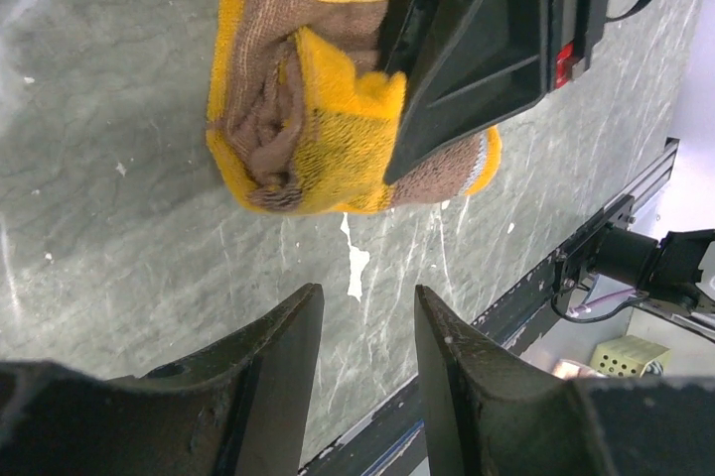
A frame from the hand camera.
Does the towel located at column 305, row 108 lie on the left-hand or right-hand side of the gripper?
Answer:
My answer: left.
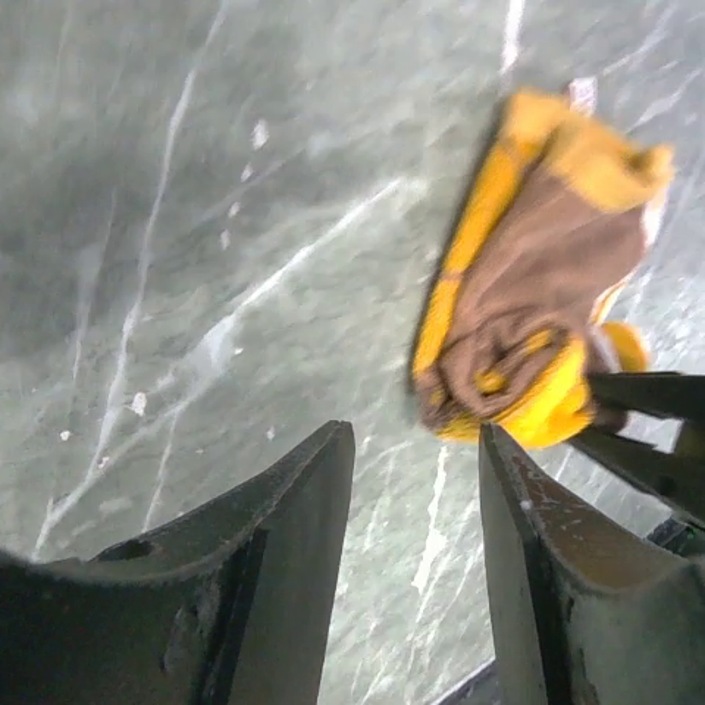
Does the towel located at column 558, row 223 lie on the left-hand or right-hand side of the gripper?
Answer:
My answer: right.
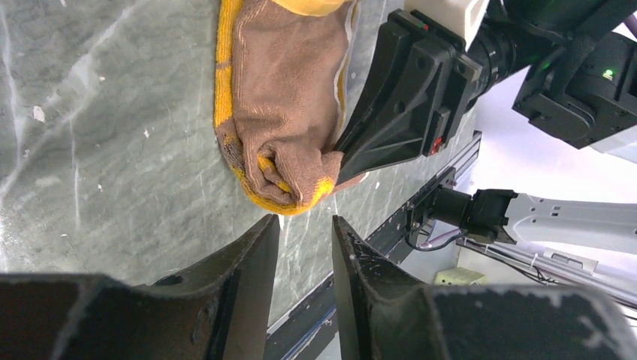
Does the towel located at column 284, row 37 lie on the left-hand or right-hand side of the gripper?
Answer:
My answer: left.
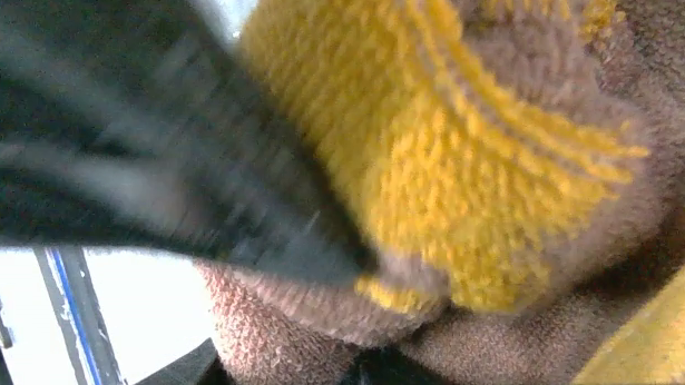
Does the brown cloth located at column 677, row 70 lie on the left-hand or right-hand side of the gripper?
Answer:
My answer: right.
